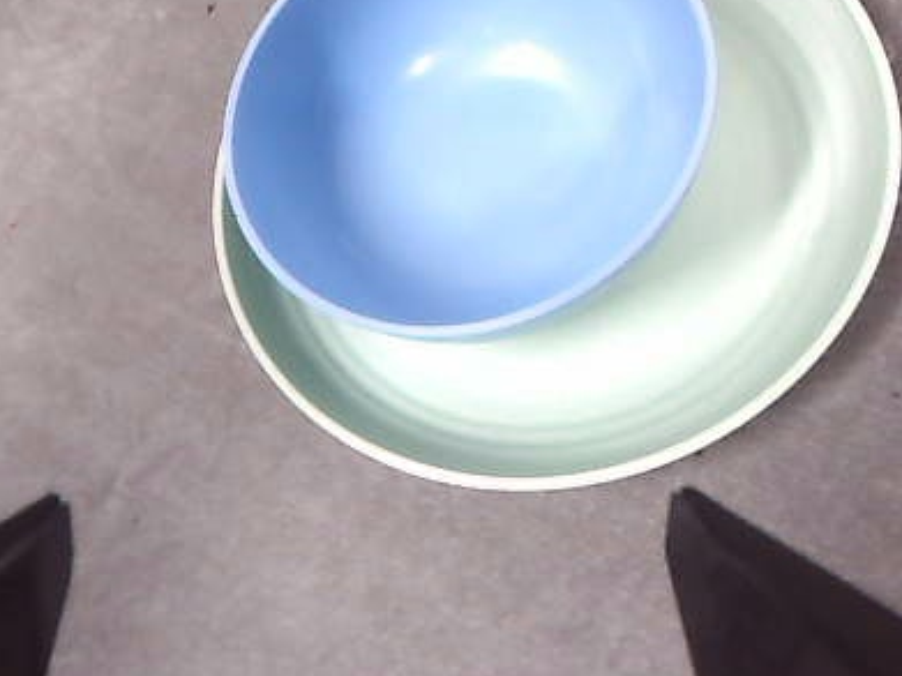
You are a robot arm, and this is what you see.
**what's the side-to-side gap from the fingers to the plate @ <767, 257>
I need it in centimeters. Answer in JSON. Positive means right.**
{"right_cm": 11.2}

**Which way is the bowl @ <467, 107> from the gripper, left or right? Answer in JSON.**
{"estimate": "right"}

**find the forward offset of the bowl @ <467, 107> from the fingertips along the gripper's axis
I need it in centimeters. Answer in JSON.**
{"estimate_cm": 23.7}

**How far in the gripper's pointing direction does the plate @ <767, 257> lie beyond the fingertips, in centimeters? Answer in JSON.**
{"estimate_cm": 17.2}

